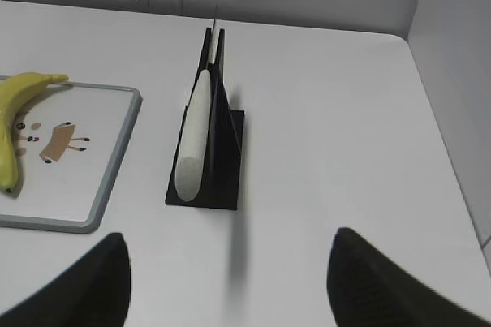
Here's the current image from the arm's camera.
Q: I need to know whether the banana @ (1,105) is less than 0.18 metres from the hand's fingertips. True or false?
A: false
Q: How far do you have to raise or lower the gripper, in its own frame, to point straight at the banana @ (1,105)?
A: 0.038 metres down
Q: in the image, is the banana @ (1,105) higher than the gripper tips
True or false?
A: true
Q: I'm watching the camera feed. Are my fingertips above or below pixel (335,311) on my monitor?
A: above
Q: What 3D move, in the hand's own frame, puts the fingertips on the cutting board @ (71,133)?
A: 0.186 metres to the left, then 0.074 metres down, then 0.365 metres forward
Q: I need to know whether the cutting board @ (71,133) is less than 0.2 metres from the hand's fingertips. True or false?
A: false
